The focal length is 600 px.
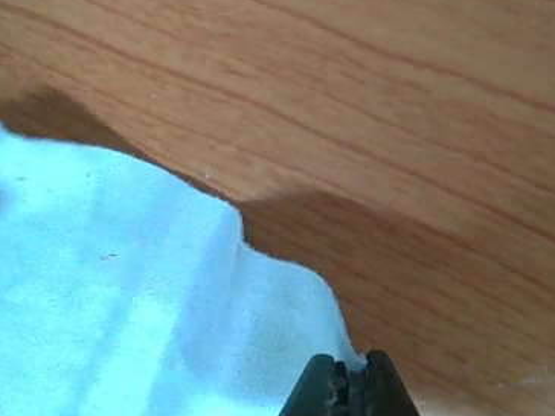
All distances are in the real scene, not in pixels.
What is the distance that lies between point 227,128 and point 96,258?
0.039 m

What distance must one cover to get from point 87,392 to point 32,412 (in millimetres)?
16

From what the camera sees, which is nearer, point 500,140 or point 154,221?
point 500,140

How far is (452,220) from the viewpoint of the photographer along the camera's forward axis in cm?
10.3

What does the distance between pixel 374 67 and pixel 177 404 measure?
3.01 inches

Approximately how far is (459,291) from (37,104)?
0.306ft

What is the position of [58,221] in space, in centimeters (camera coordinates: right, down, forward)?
(-4.5, 0.3, 12.9)

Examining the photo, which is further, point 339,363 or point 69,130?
point 69,130

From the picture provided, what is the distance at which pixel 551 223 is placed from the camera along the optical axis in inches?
3.82

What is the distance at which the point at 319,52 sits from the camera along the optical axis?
107mm

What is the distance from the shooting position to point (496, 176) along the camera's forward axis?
0.099 m

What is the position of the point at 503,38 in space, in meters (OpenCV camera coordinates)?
(0.038, -0.028, 0.095)

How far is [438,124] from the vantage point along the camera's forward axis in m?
0.101

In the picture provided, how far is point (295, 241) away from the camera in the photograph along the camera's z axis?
11.4 cm

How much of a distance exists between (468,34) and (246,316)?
6.6 cm

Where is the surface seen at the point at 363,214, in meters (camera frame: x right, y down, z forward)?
(0.016, 0.001, 0.108)

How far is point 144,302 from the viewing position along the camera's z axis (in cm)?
12.4

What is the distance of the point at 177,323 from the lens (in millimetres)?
122

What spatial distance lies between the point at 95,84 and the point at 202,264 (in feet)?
0.139

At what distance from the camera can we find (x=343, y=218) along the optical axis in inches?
4.31

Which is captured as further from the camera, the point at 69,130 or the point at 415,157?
the point at 69,130
